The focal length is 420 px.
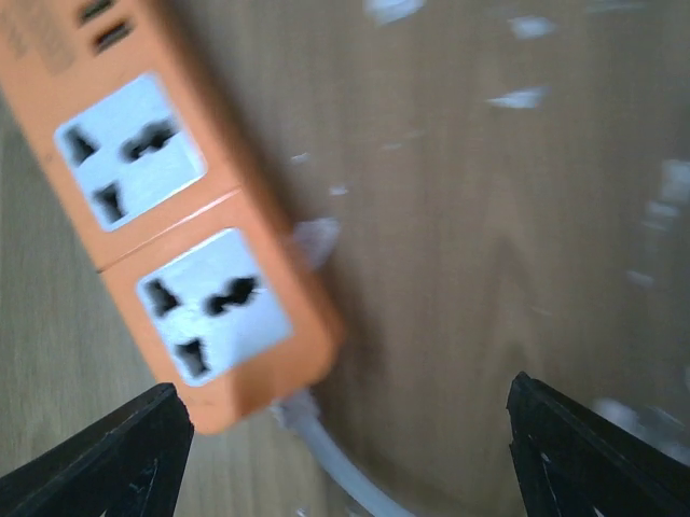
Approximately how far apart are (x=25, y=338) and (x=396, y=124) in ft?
0.51

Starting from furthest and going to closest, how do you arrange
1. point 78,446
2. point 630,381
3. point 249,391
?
point 630,381
point 249,391
point 78,446

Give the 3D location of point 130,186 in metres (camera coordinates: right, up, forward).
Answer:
(-0.061, 0.021, 0.118)

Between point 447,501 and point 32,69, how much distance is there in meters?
0.19

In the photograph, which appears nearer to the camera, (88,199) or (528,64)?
(88,199)

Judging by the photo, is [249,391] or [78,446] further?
[249,391]

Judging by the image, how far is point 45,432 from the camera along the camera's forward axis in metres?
0.15

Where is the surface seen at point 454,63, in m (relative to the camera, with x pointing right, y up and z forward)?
(0.037, 0.068, 0.144)

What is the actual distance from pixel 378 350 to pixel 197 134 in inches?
3.49

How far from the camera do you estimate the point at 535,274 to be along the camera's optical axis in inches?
5.56

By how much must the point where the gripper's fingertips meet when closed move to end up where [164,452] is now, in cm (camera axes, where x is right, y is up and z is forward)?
(-3.7, -0.5, -1.3)

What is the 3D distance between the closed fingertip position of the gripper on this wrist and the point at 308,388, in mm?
53

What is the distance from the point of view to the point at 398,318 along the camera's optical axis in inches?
5.66

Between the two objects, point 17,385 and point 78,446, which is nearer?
point 78,446

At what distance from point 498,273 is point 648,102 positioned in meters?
0.08

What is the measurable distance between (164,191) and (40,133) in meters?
0.04

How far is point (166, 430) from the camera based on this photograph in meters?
0.08

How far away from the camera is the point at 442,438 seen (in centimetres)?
14.2

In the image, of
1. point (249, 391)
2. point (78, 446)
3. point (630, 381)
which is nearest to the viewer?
point (78, 446)

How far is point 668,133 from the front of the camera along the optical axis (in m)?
0.14

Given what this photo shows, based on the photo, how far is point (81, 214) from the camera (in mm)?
119

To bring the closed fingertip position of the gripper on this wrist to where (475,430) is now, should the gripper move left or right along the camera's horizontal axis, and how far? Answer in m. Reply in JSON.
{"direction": "right", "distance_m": 0.043}

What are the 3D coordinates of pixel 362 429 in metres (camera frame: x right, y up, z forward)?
(0.006, -0.058, 0.144)

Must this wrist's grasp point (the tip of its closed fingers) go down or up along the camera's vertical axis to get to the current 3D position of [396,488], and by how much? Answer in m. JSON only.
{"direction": "down", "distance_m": 0.045}

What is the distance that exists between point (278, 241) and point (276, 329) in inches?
0.95

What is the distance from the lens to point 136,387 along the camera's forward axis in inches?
5.87

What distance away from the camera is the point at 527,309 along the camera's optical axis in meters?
0.14
